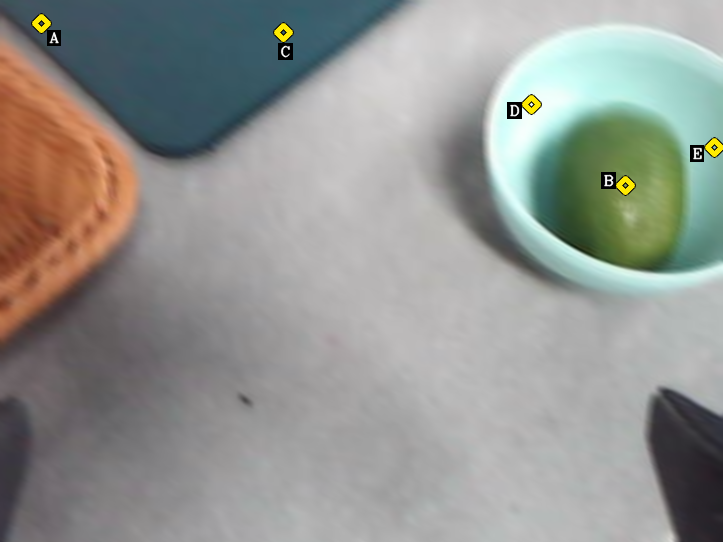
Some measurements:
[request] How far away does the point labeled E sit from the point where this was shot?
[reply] 38 cm
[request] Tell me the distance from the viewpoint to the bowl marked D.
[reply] 40 cm
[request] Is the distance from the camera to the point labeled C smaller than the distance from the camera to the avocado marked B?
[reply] no
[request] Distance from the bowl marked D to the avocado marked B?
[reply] 8 cm
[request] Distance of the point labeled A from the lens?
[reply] 41 cm
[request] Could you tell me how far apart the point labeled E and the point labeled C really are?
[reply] 21 cm
